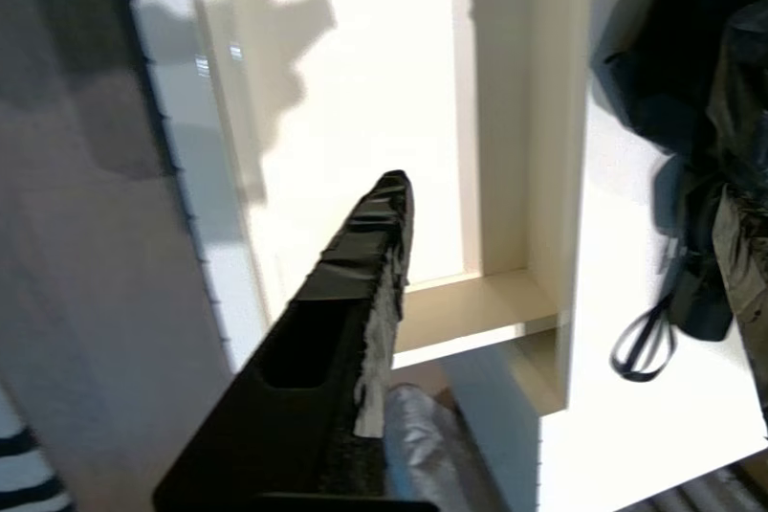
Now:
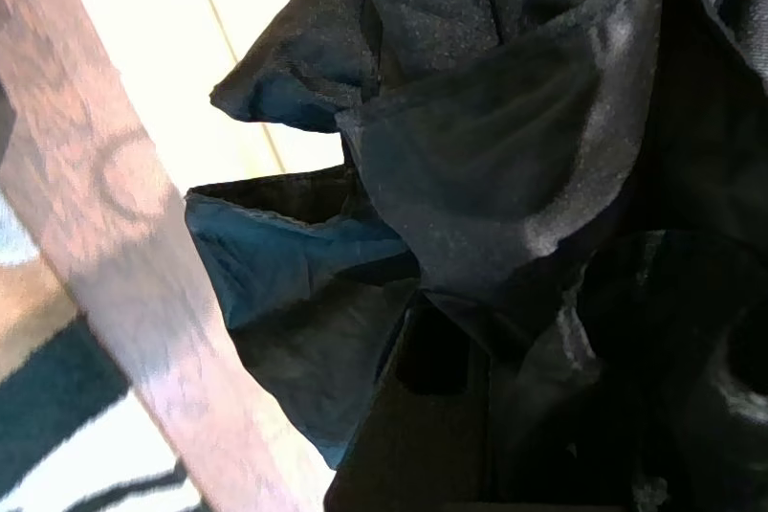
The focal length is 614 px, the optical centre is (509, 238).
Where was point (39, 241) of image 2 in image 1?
out of view
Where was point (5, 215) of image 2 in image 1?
out of view
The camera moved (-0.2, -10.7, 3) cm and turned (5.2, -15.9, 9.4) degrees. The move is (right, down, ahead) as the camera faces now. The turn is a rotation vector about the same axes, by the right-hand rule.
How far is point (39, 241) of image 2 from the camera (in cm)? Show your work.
Same point in image 1: out of view, so can't triangulate
Estimated depth: about 54.9 cm
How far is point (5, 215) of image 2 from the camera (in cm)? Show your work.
Same point in image 1: out of view, so can't triangulate
Estimated depth: about 53.7 cm
